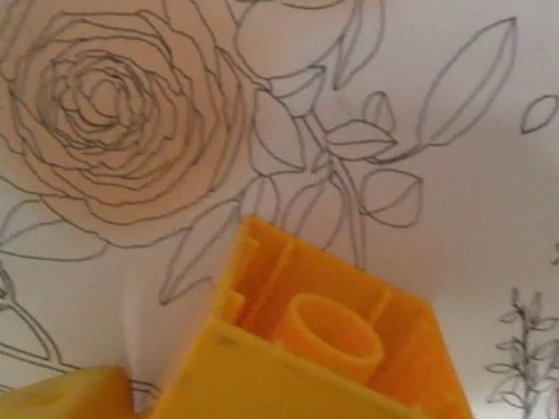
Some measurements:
Query: Where along the depth axis is the yellow brick at pixel column 306, row 413, counting from the camera?
A) 117 millimetres
B) 62 millimetres
Result: B
Query: What's the camera depth reading for point column 150, row 78?
A) 83 millimetres
B) 55 millimetres
Result: A
Query: Along the viewing direction, how far away is point column 485, row 8?
A) 77 millimetres
B) 48 millimetres
Result: A
Query: Does point column 464, row 286 fall at a range of less than 200 millimetres from the camera?
A) Yes
B) No
Result: A
Query: Checking: how far is point column 70, row 122 from my camera right now?
A) 207 millimetres
B) 133 millimetres
C) 85 millimetres
D) 323 millimetres
Result: C
